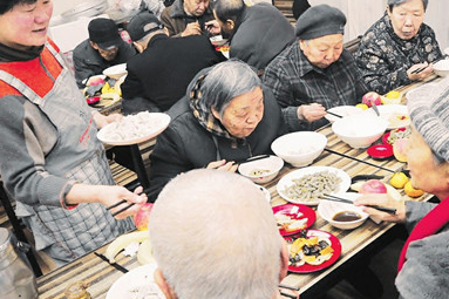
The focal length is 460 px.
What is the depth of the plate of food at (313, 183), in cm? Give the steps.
Opposite edges: (276, 185), (350, 185)
Actual size ≈ 35.6 cm
Size in pixels = 350 - 276 = 74 px
Distance from the camera = focal length * actual size / size in pixels = 460 * 35.6 / 74 = 221.3 cm
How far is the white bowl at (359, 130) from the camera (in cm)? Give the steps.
Opposite edges: (336, 135), (387, 123)
Actual size ≈ 30.7 cm
Size in pixels = sqrt((387 - 336)^2 + (135 - 123)^2) = 52 px
Distance from the camera = focal length * actual size / size in pixels = 460 * 30.7 / 52 = 271.6 cm
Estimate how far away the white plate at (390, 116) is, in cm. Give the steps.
Opposite edges: (369, 114), (407, 108)
Actual size ≈ 23.6 cm
Size in pixels = sqrt((407 - 369)^2 + (114 - 108)^2) = 38 px
Distance from the camera = focal length * actual size / size in pixels = 460 * 23.6 / 38 = 285.7 cm
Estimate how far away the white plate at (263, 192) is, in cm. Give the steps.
Opposite edges: (257, 184), (270, 202)
Actual size ≈ 10.9 cm
Size in pixels = sqrt((270 - 257)^2 + (202 - 184)^2) = 22 px
Distance from the camera = focal length * actual size / size in pixels = 460 * 10.9 / 22 = 227.9 cm
